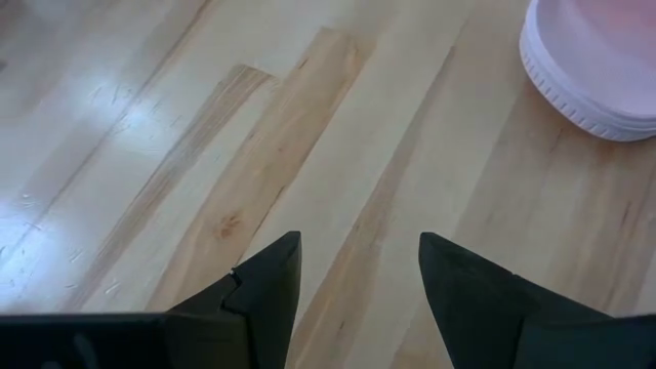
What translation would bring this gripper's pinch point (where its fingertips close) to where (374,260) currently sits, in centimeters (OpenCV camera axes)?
(1.2, 1.8, 5.8)

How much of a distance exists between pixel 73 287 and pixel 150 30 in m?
0.20

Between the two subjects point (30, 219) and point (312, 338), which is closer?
point (312, 338)

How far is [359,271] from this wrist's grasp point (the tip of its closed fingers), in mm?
63

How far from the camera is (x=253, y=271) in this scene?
0.08 metres

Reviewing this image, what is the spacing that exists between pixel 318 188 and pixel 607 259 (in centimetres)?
14.2

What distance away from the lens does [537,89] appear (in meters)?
0.18

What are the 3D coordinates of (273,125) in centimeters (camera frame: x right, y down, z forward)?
(-3.6, -3.8, 20.6)

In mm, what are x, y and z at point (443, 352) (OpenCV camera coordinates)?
(51, 74, 149)

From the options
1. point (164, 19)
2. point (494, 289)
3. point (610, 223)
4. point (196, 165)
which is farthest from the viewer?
point (164, 19)

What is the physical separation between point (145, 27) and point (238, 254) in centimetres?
21.2

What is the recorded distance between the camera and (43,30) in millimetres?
288

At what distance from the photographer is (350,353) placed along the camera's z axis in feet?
0.51

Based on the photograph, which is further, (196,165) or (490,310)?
(196,165)

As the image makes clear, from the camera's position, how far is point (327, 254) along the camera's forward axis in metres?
0.17

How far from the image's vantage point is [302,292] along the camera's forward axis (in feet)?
0.56

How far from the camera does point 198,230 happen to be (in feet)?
0.63

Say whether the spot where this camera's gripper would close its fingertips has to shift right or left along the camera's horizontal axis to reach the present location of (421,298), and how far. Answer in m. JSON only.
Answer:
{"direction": "right", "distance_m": 0.033}

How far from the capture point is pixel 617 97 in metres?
0.15

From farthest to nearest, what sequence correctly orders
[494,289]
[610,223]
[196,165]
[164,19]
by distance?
[164,19] → [196,165] → [610,223] → [494,289]

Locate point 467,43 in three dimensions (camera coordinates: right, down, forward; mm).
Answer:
(83, -88, 200)

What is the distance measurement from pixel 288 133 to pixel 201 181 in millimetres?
61

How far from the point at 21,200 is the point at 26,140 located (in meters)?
0.05

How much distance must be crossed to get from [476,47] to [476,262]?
0.16 meters

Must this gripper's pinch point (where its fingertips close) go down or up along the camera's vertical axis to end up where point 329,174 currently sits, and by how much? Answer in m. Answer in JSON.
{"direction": "up", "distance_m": 0.026}

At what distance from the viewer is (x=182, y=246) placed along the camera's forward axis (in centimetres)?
18.9
